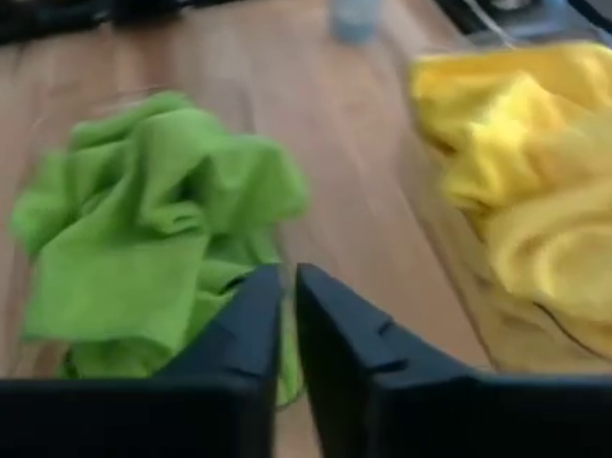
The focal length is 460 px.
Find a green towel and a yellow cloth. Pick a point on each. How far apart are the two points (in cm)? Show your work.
Green towel: at (150, 208), depth ≈ 28.9 cm
Yellow cloth: at (558, 132), depth ≈ 26.9 cm
Gap in the image plane ≈ 24.9 cm
Depth gap = 28.9 − 26.9 = 2.0 cm
Distance = √(gap in the image plane² + depth gap²) = √(24.9² + 2.0²) = 25.0 cm
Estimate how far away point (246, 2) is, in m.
0.62
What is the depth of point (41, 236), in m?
0.31
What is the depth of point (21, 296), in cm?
38.5
